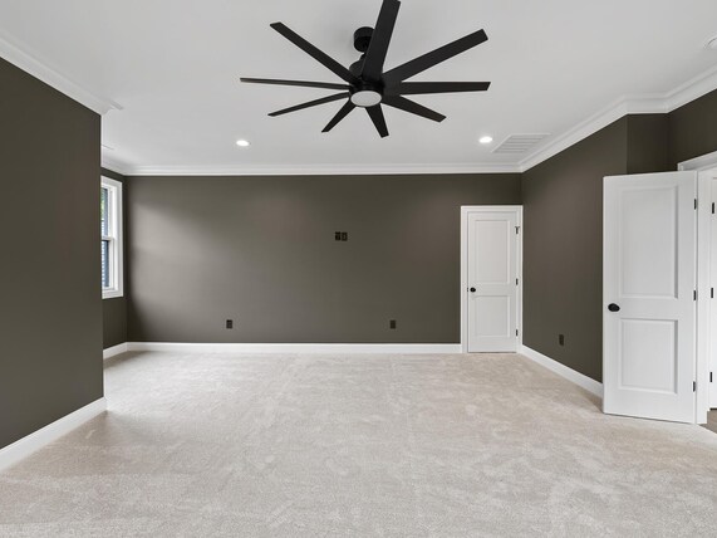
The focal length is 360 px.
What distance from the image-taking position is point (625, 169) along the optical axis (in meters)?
3.21

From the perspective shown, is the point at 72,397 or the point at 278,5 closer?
the point at 278,5

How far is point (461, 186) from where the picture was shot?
17.3 ft

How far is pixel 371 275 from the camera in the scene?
17.3ft

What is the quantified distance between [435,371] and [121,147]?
4695mm

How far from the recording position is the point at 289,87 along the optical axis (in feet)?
9.28

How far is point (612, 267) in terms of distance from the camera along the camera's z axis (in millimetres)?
3140

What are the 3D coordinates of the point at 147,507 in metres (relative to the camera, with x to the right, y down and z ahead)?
(-1.11, 1.25, 1.86)

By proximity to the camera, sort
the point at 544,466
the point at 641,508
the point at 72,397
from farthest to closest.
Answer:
the point at 72,397
the point at 544,466
the point at 641,508

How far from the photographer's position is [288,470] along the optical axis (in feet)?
7.27

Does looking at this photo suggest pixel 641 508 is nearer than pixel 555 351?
Yes

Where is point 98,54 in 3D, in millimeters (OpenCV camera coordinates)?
(-1776, -1462, 2414)

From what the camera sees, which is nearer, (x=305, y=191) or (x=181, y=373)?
(x=181, y=373)

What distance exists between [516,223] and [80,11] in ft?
16.8

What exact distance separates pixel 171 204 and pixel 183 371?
250 centimetres

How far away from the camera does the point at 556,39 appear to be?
7.53 feet

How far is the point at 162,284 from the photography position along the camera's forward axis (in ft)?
17.4

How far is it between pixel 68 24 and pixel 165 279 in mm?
3756

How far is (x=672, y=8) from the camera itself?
2010 mm

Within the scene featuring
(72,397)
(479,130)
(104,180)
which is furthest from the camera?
(104,180)

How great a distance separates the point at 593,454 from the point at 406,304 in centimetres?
305

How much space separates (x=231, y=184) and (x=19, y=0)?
3382 mm

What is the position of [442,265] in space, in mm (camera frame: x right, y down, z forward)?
(1224, -47, 5264)
